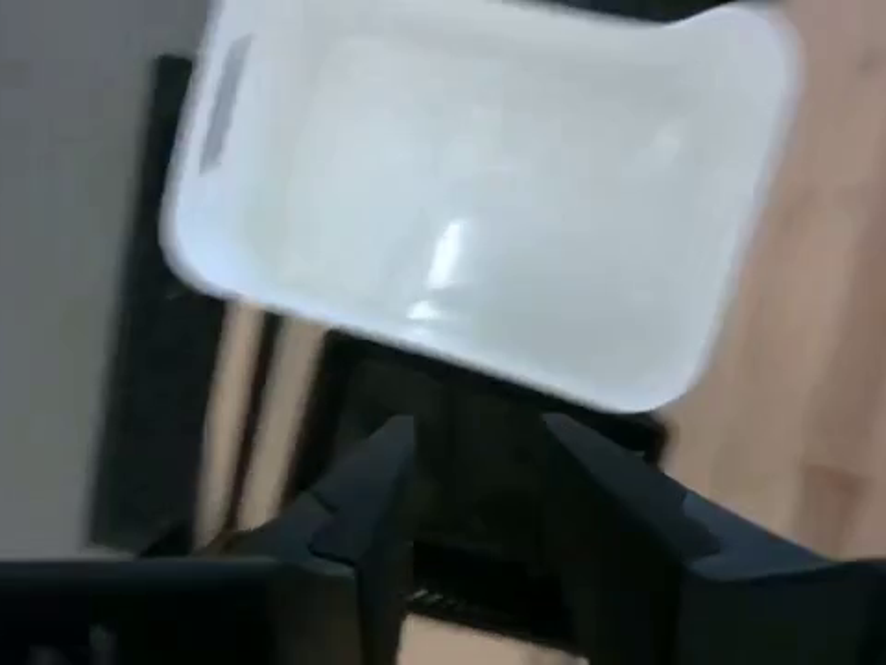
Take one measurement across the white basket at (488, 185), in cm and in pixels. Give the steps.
True size ≈ 20.6 cm
Opposite edges: (194, 68), (752, 228)
Size in the image = √((752 − 194)² + (228 − 68)²) = 580 px
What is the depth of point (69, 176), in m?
1.303
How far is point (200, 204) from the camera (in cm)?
22.2
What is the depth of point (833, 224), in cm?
35.0
